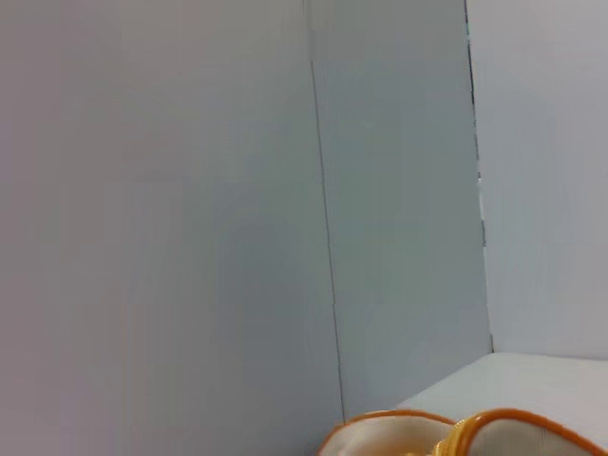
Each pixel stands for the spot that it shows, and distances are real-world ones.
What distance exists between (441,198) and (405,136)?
0.422 feet

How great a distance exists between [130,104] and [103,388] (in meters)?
0.221

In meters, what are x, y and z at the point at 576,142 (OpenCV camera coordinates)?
(0.421, -0.134, 0.884)

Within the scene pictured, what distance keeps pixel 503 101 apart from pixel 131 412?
76.2 centimetres

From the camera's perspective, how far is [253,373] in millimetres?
548

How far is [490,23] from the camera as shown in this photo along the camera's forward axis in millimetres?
946

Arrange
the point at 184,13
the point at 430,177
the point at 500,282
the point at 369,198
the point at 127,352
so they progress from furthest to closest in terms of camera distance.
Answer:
the point at 500,282 > the point at 430,177 > the point at 369,198 > the point at 184,13 > the point at 127,352

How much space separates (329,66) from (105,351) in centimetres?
40.5

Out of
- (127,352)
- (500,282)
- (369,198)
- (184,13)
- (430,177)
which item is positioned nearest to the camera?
(127,352)

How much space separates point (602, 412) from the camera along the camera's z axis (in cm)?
66.8

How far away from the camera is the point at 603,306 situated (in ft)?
2.869

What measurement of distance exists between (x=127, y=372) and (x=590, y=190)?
0.733 metres

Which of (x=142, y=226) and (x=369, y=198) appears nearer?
(x=142, y=226)

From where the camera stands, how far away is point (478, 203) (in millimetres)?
971

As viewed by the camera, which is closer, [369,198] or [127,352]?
[127,352]

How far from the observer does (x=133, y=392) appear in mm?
451

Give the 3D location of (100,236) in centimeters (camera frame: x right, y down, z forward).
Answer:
(-14.9, 0.4, 43.8)

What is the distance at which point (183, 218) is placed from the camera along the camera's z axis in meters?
0.495

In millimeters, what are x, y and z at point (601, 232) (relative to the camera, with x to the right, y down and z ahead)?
(453, 3, 871)

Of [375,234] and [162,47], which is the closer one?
[162,47]

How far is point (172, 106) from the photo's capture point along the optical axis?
495 mm

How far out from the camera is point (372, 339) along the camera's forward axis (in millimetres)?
707

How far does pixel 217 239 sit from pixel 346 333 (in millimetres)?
222
